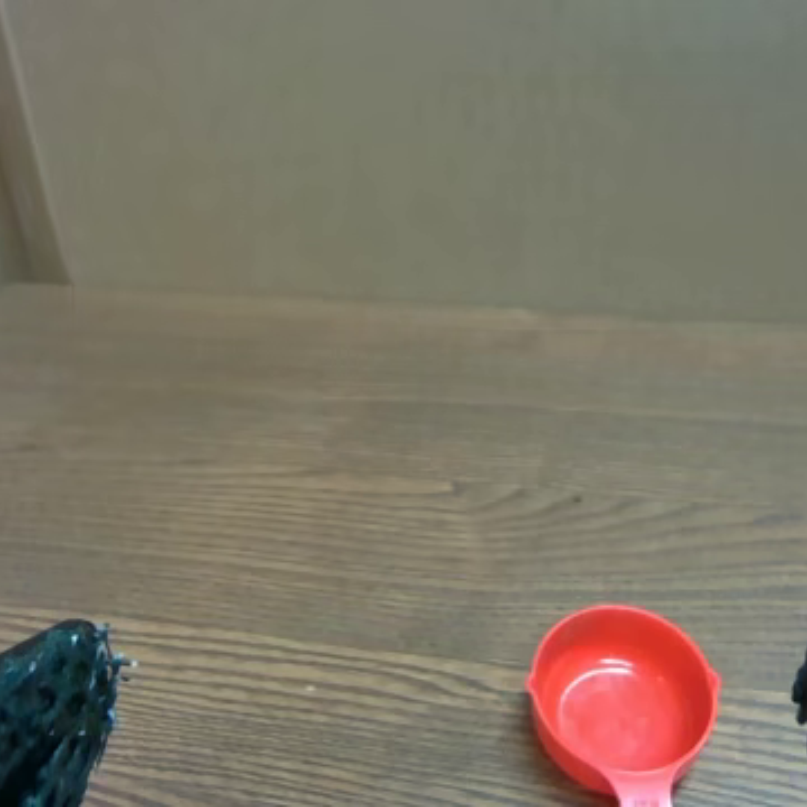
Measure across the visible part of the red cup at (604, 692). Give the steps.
Real size ~ 6.5 cm
Opposite edges: (533, 657), (704, 742)
Size in pixels = sqrt((704 - 533)**2 + (742 - 657)**2) = 191 px
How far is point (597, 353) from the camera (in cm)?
55.4
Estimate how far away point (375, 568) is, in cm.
35.6
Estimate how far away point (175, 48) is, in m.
0.574
